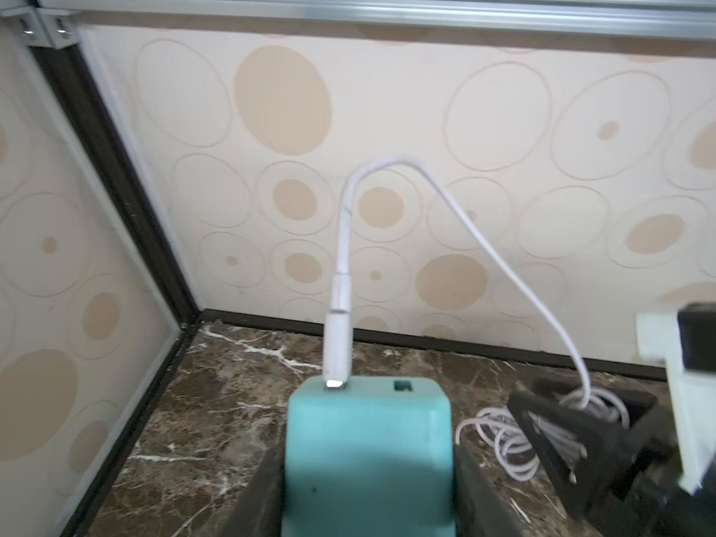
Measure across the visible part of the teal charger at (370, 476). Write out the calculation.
Real size ≈ 3.9 cm
Edge pixels: (284, 476), (453, 476)
Size in the image = 453 - 284 = 169 px
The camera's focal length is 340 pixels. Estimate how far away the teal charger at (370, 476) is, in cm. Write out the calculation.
Depth = focal length × real size / size in the image = 340 × 3.9 / 169 = 7.8 cm
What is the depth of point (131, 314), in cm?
49.9
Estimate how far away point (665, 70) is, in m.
0.304
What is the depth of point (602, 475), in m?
0.203
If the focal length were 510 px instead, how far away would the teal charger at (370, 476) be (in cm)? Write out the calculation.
Depth = focal length × real size / size in the image = 510 × 3.9 / 169 = 11.8 cm
